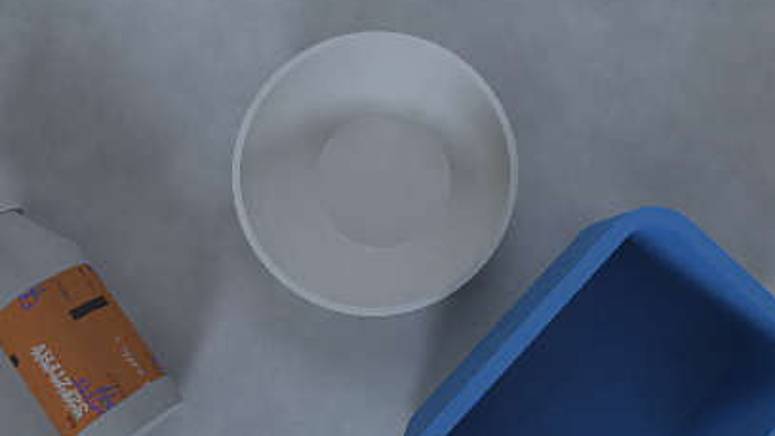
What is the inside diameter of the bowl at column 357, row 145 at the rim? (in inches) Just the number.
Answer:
5.0
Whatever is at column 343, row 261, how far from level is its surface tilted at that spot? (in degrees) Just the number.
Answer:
52
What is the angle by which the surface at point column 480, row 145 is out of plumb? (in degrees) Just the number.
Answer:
34
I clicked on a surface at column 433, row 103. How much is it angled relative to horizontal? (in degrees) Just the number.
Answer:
52
